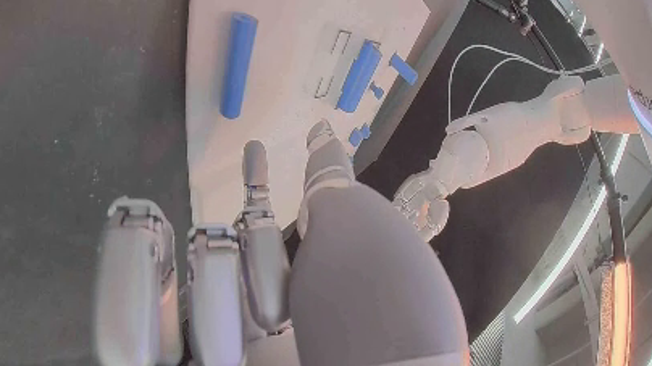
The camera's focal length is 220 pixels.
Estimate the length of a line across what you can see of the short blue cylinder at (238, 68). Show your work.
Physical span ≈ 4.9 cm
Edge pixels: (232, 118), (245, 15)
Span in pixels = √((245 − 232)² + (118 − 15)²) = 104 px
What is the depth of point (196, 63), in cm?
10.0
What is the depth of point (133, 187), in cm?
11.9
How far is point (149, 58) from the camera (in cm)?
8.3
